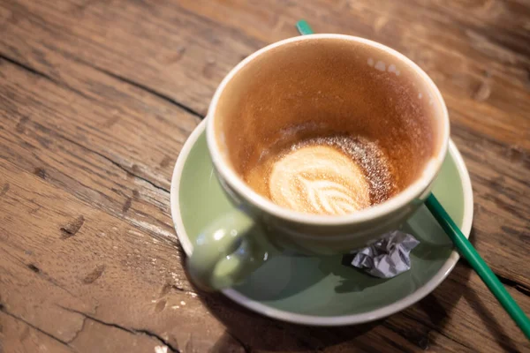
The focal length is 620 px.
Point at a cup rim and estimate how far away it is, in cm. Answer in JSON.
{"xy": [328, 219], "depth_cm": 23.5}
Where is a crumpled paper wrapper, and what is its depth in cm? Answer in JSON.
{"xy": [385, 255], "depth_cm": 27.3}
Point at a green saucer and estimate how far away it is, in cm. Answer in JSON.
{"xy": [325, 274], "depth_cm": 27.7}
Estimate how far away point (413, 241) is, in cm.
27.8
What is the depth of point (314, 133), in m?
0.338
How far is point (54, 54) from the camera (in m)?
0.379
